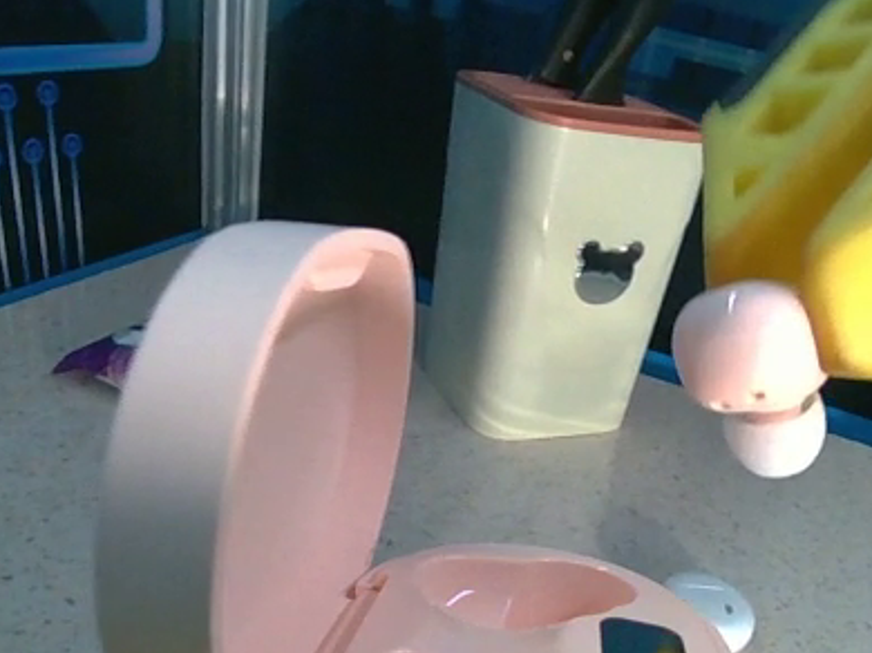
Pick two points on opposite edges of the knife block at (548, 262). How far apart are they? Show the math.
True span ≈ 14.7 cm
Edge pixels: (439, 248), (667, 278)
Apparent span = sqrt((667 - 439)^2 + (278 - 248)^2) = 230 px
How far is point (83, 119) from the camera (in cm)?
66.0
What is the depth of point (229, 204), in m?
0.82
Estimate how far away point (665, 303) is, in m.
0.74
